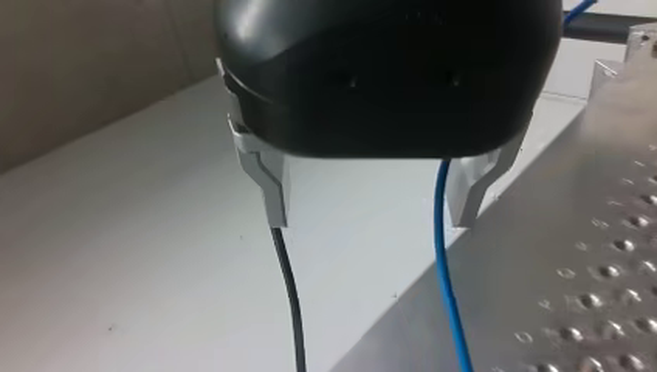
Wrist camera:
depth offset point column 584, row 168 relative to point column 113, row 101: -1891 mm
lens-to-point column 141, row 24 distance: 2151 mm
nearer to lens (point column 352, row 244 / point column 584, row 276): point column 584, row 276
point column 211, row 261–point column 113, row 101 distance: 1263 mm
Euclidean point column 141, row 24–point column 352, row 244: 1634 mm
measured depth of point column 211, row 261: 1272 mm
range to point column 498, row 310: 190 mm
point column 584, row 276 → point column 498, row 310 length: 42 mm
